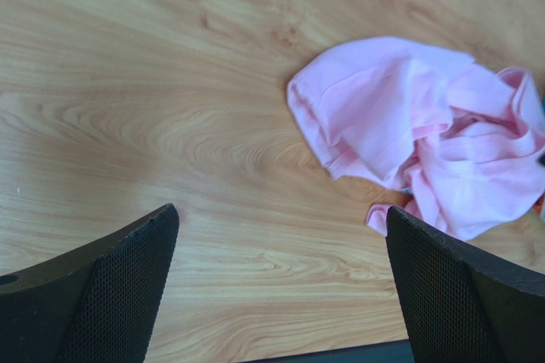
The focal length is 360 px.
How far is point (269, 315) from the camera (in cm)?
31.2
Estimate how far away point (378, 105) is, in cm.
31.7
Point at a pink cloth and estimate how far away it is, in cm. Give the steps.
Position in the image: (423, 124)
Edges: (403, 188), (439, 48)
Apparent span = sqrt((439 - 403)^2 + (188 - 48)^2) = 145 px
Actual span: about 15.2 cm
Distance from the camera = focal length * actual span / apparent span = 360 * 15.2 / 145 = 37.7 cm
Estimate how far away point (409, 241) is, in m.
0.119
